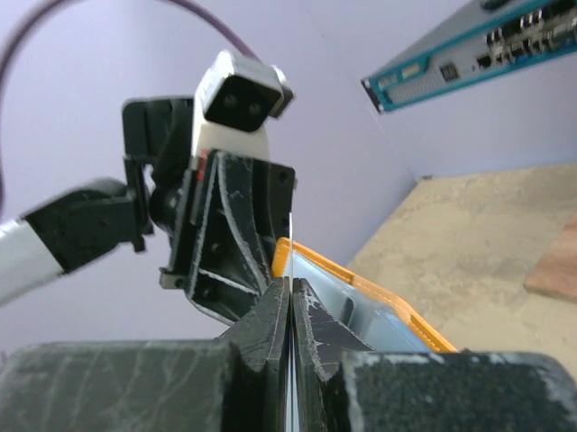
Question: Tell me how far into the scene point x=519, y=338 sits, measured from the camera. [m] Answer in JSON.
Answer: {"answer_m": 0.427}

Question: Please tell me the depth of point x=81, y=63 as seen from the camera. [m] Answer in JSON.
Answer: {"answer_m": 0.634}

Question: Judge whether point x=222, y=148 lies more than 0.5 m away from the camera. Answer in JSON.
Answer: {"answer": false}

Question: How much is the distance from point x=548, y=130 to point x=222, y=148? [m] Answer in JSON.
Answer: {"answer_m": 0.600}

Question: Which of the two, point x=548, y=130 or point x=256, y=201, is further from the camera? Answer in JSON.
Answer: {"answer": "point x=548, y=130"}

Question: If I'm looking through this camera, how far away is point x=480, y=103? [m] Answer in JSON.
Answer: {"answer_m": 0.680}

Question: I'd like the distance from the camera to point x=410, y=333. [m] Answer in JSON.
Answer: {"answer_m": 0.163}

